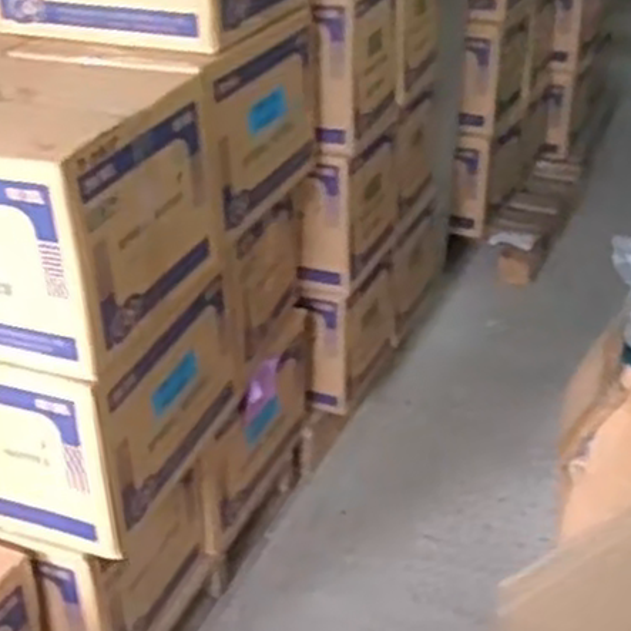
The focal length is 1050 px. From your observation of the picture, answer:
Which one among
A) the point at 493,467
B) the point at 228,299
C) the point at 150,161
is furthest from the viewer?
the point at 493,467

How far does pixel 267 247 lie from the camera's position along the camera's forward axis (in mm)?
1958

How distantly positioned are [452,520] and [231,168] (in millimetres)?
1028

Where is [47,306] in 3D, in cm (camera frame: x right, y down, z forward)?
(-33.9, -1.1, 130.9)

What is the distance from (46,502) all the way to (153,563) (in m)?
0.278

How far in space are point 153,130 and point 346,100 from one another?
69.9 cm

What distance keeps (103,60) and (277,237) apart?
564mm

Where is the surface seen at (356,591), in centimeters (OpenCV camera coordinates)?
(8.0, 53.7, 204.4)

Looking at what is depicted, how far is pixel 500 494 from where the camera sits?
2.347 metres

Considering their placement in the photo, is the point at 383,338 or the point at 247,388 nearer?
the point at 247,388

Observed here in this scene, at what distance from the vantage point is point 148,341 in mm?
1475

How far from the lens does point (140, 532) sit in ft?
5.287

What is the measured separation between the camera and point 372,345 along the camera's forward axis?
8.078 ft

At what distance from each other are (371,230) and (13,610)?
3.680ft

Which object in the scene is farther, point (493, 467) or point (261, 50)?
point (493, 467)

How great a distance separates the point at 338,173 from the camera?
2051 millimetres

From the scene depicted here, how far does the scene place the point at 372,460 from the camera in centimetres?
247.4

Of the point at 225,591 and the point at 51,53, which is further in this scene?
the point at 225,591

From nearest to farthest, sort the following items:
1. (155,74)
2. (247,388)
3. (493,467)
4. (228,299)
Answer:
(155,74), (228,299), (247,388), (493,467)

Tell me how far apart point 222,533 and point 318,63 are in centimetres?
90.0

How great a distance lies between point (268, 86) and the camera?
1.733 metres

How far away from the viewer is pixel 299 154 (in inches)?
76.66

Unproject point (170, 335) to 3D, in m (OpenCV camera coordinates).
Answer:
(-0.216, 0.030, 1.543)
